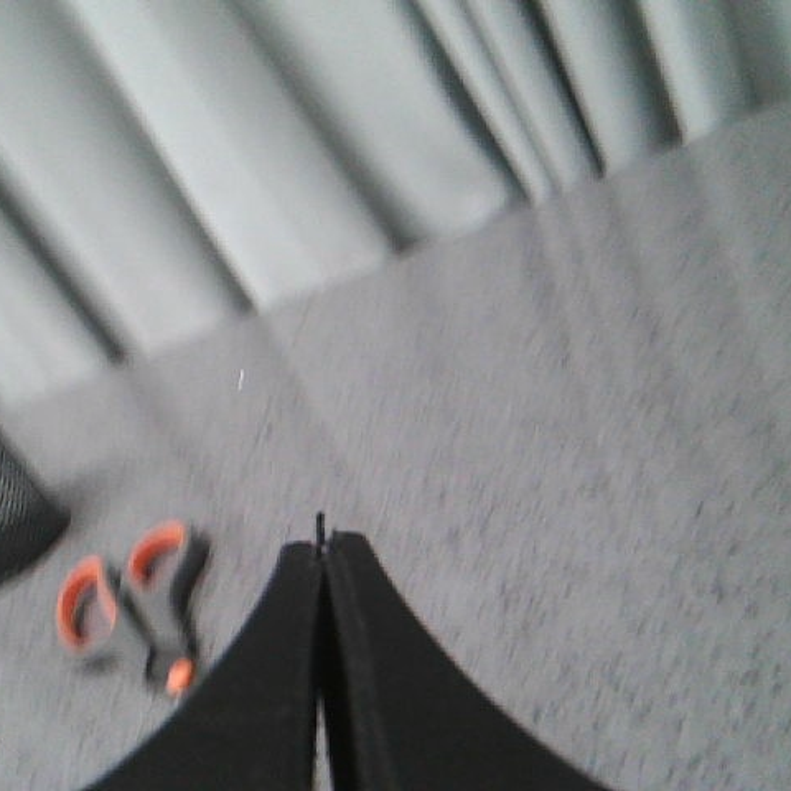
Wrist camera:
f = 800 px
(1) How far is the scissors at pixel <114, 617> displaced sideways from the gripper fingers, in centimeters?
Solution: left: 9.2 cm
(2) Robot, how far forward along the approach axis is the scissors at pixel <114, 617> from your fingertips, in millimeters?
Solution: about 201 mm
